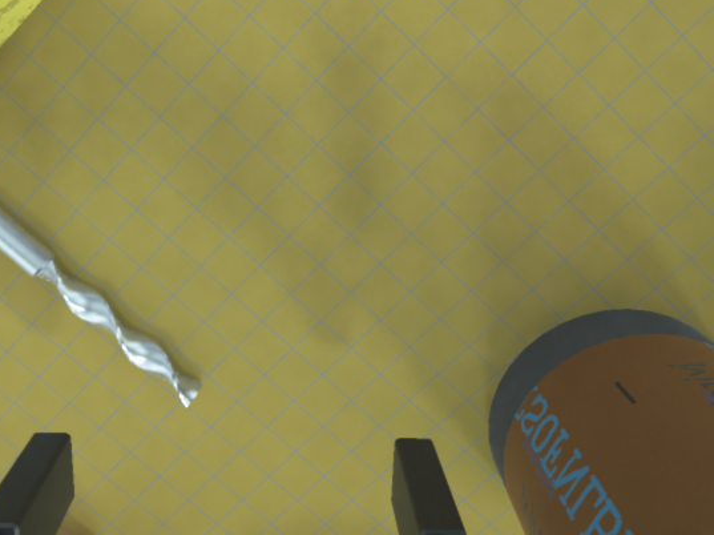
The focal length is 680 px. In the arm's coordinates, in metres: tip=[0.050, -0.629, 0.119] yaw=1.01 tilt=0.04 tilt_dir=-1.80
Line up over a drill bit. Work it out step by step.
Drill bit: pixel (40, 264)
Spot straight below the gripper: (251, 374)
Error right in the image ≈ -0.050 m
Error up in the image ≈ 0.030 m
Image right, in the arm's axes = (cos(yaw), sin(yaw)) = (cos(1.01), sin(1.01)) = (0.532, 0.847)
Image up, in the arm's axes = (-sin(yaw), cos(yaw)) = (-0.847, 0.532)
Move = error right × image right + error up × image up = -0.050 × (0.532, 0.847) + 0.030 × (-0.847, 0.532) = (-0.052, -0.026) m
New position = tip + move = (0.050, -0.629) + (-0.052, -0.026) = (-0.002, -0.655) m
Distance to move = √((-0.052)² + (-0.026)²) = 0.058 m
Lined up before moving (within 0.02 m)? 0.058 ≥ 0.02, so no
